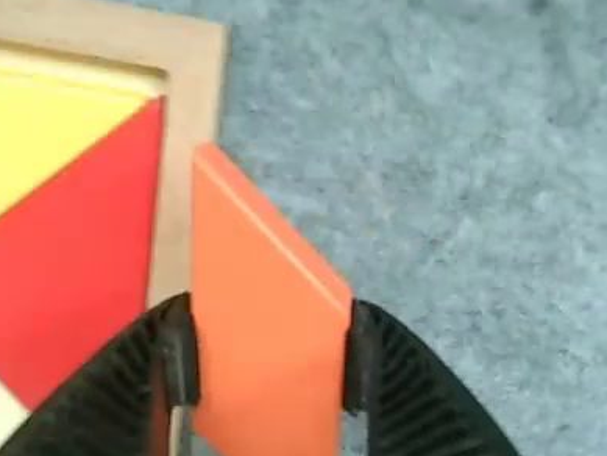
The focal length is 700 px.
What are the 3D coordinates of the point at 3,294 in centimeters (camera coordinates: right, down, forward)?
(-6.1, 1.3, 14.3)

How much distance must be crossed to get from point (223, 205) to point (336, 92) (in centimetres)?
3.8

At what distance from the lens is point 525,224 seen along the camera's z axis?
0.146m

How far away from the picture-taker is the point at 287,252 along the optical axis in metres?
0.113

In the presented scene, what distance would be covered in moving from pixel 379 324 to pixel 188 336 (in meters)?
0.032

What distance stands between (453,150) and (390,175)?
0.044 feet

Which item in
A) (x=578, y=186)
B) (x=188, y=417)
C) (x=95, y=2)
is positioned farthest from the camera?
(x=188, y=417)

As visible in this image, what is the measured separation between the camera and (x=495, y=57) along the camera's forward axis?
0.133 m

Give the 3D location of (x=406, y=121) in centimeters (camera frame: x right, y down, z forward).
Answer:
(2.0, -2.1, 13.8)

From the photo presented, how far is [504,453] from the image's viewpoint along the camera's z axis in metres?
0.089

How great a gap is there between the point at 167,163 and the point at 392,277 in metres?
0.054

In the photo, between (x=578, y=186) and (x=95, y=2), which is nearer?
(x=95, y=2)

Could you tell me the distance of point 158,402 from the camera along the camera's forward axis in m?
0.103

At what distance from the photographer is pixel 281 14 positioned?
0.430ft

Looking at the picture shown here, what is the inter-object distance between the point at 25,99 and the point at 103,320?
1.86 inches

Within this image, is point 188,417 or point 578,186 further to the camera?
point 188,417

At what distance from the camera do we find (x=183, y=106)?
0.128 metres

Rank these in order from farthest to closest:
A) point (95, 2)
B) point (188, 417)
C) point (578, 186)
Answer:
point (188, 417), point (578, 186), point (95, 2)

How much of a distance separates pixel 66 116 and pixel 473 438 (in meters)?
0.088

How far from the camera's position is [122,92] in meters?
0.130

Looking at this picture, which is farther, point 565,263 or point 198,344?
point 565,263

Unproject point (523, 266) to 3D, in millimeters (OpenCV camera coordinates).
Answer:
(46, 8, 150)

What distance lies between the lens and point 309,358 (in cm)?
11.9
